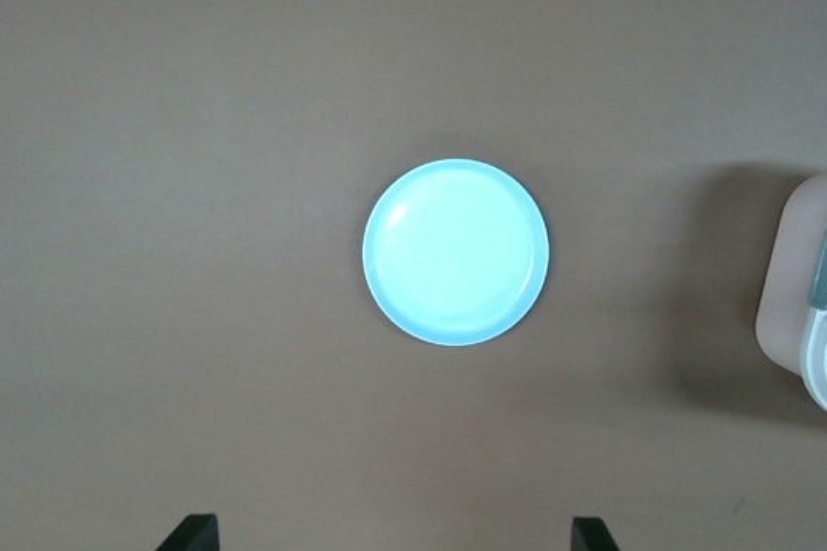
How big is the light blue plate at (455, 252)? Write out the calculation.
Actual size: about 18.5 cm
Opposite edges: (455, 159), (455, 344)
Size in the image = 344 - 159 = 185 px
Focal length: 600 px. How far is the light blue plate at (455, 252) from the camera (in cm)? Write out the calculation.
Distance = focal length * actual size / size in the image = 600 * 18.5 / 185 = 60.0 cm
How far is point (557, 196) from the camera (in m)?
0.605
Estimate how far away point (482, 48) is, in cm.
58.6
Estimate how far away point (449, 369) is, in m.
0.635
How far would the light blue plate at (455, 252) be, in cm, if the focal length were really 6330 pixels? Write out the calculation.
Distance = focal length * actual size / size in the image = 6330 * 18.5 / 185 = 633.0 cm
